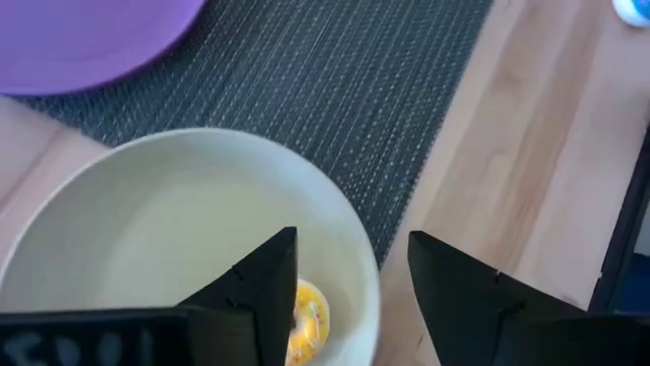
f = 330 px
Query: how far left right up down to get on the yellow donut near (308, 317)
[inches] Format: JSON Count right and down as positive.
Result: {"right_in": -0.8, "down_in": 3.1}
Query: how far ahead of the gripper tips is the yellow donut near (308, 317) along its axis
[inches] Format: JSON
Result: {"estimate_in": 2.1}
